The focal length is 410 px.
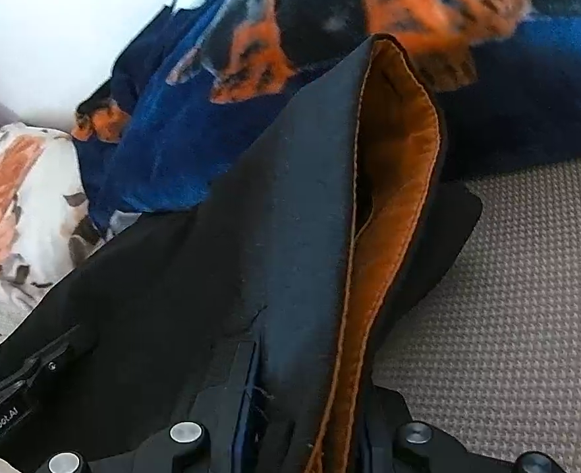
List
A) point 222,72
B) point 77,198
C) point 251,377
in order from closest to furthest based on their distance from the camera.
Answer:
point 251,377, point 222,72, point 77,198

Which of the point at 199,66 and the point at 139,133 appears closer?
the point at 199,66

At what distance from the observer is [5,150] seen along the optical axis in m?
0.580

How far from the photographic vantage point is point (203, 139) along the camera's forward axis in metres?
0.250

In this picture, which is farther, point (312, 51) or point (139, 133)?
point (139, 133)

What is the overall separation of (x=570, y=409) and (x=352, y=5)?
0.175 m

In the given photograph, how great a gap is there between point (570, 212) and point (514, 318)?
52 mm

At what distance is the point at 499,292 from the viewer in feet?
0.444

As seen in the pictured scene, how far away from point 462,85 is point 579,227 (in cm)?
7.3

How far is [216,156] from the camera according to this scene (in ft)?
0.825

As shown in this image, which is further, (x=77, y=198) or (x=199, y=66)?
(x=77, y=198)

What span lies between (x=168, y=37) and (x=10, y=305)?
38.5 cm

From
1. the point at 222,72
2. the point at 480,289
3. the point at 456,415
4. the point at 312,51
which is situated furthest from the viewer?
the point at 222,72

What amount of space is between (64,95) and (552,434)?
714mm

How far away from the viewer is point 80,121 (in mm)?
384

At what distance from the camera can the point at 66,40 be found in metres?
0.457

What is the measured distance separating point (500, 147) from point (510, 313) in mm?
74

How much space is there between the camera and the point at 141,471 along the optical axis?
63 mm

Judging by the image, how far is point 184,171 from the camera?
27.3 cm

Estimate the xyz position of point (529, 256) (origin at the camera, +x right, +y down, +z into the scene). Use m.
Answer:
(0.091, 0.007, 0.135)

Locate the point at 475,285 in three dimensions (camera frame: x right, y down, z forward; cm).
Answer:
(7.1, 1.8, 14.4)

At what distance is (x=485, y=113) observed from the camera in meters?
0.150

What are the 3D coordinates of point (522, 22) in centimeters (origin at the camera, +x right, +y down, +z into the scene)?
(8.4, -8.0, 11.6)
